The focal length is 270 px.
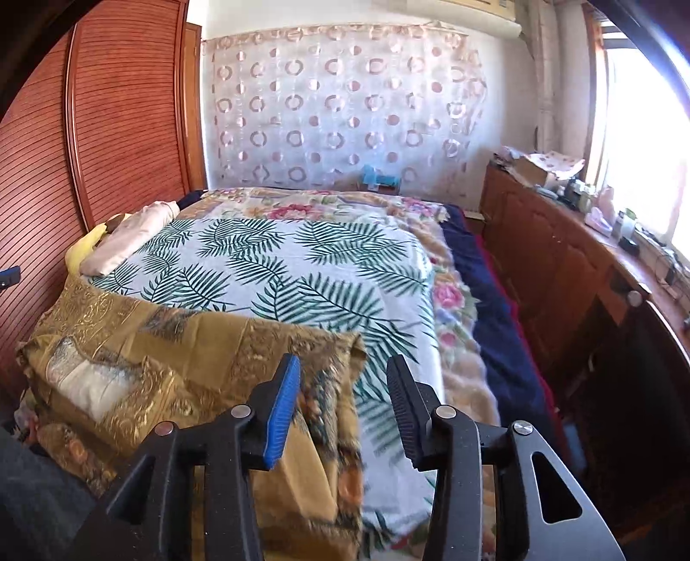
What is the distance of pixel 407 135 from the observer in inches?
67.72

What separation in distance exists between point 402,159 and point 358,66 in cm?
80.6

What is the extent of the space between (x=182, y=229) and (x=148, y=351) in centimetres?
37.1

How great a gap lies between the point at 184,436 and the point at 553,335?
1.449m

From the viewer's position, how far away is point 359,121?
1.704m

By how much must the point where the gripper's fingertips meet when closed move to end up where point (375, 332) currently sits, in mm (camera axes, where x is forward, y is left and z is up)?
(180, -35, -4)

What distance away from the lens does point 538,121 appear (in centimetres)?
134.3

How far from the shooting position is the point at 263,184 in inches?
81.46

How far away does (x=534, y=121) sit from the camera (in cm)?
140.6

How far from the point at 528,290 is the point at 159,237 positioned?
1.639 meters

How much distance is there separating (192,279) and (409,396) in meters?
0.390

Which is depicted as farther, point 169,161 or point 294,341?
point 169,161

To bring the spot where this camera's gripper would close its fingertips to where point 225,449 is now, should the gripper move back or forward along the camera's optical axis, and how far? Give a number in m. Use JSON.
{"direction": "back", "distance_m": 0.069}

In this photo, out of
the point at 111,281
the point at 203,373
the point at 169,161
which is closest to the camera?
the point at 203,373

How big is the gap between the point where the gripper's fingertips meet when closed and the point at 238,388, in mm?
134

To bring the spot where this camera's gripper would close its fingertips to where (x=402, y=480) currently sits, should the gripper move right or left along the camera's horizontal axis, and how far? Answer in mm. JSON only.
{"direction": "right", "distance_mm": 43}

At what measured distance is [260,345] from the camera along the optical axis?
24.6cm

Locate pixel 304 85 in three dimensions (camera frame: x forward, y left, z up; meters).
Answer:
(1.550, 0.293, 1.557)

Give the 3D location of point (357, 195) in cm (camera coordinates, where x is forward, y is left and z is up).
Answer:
(139.6, -7.1, 54.3)

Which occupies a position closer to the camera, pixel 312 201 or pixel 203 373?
pixel 203 373

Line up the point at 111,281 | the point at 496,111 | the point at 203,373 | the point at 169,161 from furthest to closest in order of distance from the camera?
the point at 496,111 → the point at 169,161 → the point at 111,281 → the point at 203,373

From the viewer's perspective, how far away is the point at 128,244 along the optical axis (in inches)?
16.52

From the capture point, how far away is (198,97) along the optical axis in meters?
1.547

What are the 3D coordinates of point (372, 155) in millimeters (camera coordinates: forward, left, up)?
(1860, -217, 1067)

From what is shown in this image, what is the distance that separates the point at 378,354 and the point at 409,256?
21.7cm

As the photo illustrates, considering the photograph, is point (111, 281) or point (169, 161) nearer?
point (111, 281)

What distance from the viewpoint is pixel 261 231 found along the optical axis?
0.499m
